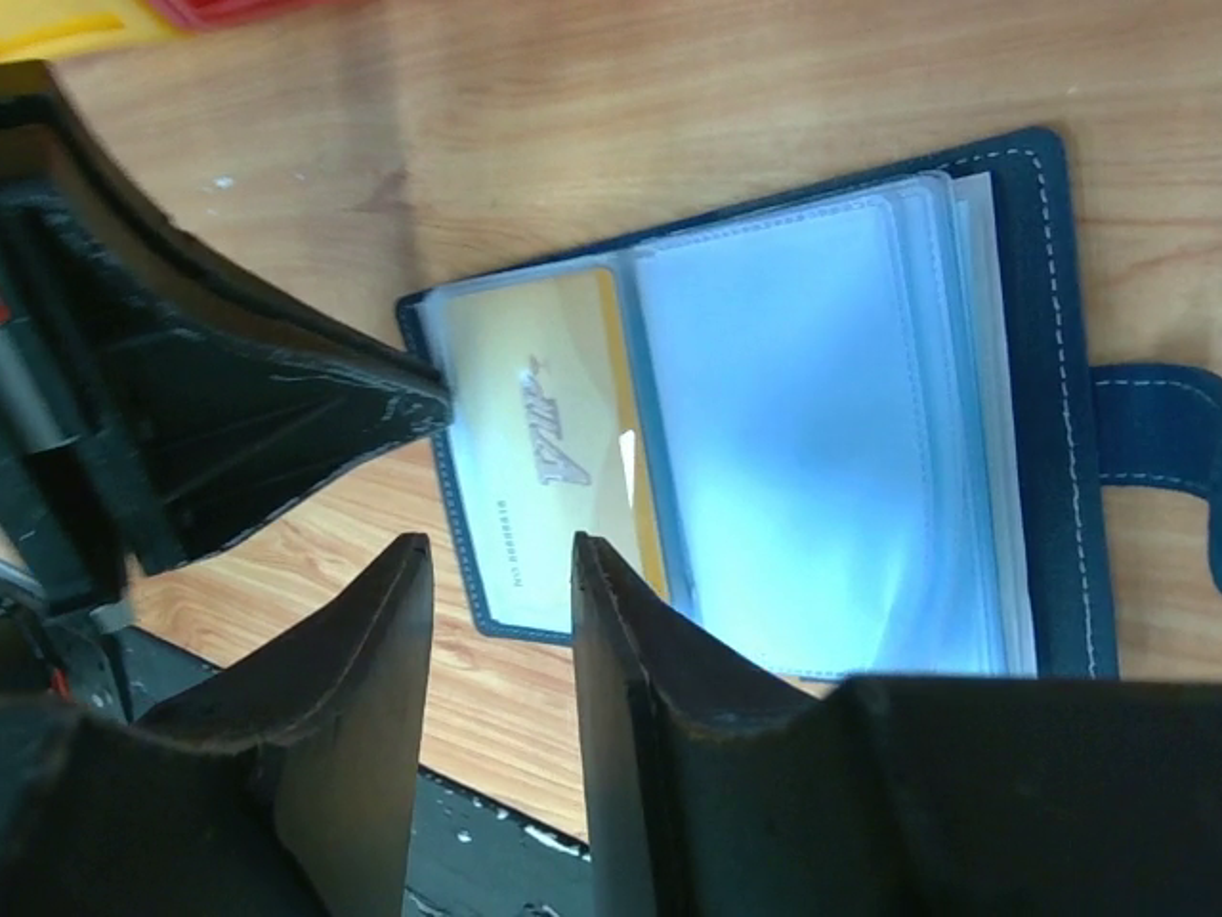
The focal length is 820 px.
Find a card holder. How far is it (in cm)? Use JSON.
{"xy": [1039, 514], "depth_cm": 14.5}
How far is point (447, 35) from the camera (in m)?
0.20
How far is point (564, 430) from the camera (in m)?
0.20
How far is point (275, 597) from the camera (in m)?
0.33
